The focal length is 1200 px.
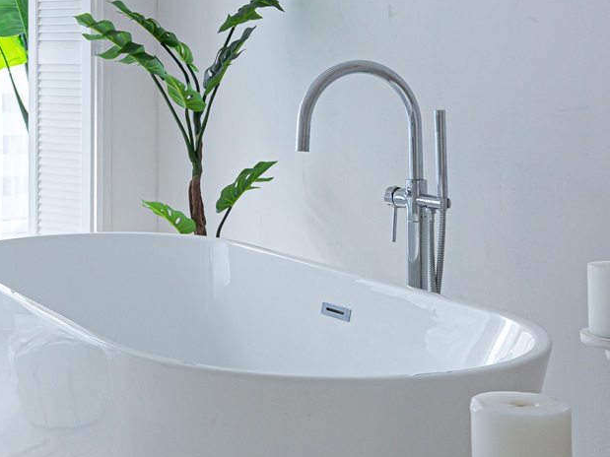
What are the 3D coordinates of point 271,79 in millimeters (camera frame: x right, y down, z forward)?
(-112, -489, 3947)

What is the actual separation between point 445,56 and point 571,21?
1.41ft

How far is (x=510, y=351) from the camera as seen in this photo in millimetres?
2067

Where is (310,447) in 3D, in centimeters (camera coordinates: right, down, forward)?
(1, 32, 176)

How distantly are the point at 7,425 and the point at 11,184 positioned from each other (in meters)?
2.88

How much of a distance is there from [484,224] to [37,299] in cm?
122

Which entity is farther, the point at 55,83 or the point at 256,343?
the point at 55,83

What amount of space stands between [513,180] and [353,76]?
743 mm

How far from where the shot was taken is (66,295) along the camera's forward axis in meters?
3.34

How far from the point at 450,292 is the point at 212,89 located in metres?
1.09

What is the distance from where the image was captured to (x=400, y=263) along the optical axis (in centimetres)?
338

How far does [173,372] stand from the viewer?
1848 millimetres

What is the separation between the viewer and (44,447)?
7.67ft

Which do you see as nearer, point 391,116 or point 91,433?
point 91,433

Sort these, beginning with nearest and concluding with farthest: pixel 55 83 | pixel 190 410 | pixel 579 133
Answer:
pixel 190 410, pixel 579 133, pixel 55 83

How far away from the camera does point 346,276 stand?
2.68 meters

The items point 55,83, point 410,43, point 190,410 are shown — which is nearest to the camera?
point 190,410

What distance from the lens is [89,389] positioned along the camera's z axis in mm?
2081

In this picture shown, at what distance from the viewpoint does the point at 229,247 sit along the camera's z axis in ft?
10.5

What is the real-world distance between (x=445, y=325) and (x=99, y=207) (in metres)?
2.40

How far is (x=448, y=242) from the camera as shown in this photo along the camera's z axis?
316 centimetres

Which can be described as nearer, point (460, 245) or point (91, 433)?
point (91, 433)

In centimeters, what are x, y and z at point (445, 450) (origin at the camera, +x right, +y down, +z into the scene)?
(21, 33, 179)
